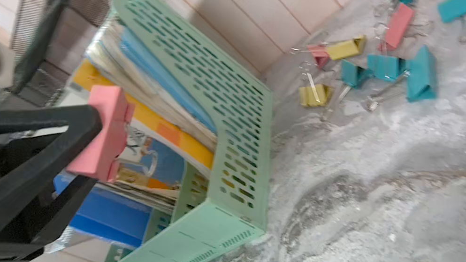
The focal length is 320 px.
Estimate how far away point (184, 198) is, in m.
0.43
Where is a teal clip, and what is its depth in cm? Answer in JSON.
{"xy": [420, 65], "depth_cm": 31.8}
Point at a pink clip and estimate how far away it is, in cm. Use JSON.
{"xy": [95, 163], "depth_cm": 18.3}
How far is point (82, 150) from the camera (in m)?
0.18
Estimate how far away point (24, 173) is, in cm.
16.3
